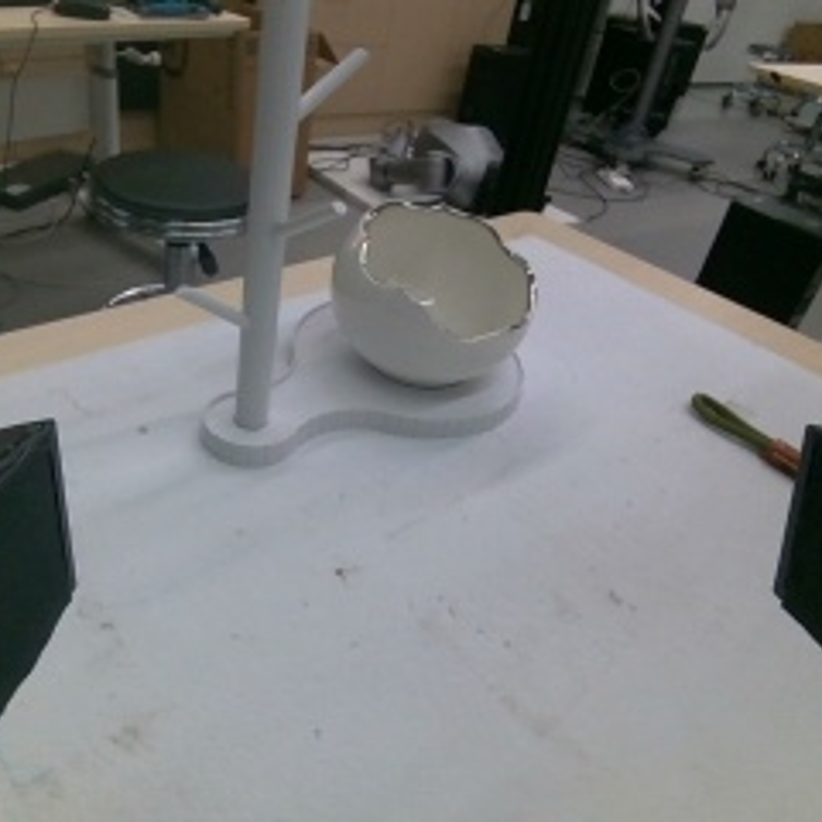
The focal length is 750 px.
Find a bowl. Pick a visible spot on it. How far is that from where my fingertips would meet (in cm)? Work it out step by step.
Where the fingertips would meet: pixel (413, 460), depth ≈ 11.4 cm
Bowl: pixel (426, 327), depth ≈ 44.7 cm
Forward = object depth − fingertip depth = 44.7 − 11.4 = 33.3 cm
Right of the fingertips ≈ 3.6 cm
Down from the fingertips ≈ -5.8 cm
Distance = √(forward² + right² + down²) = √(33.3² + 3.6² + (-5.8)²) = 34.0 cm
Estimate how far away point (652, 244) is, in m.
2.646
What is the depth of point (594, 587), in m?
0.397
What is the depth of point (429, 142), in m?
2.418
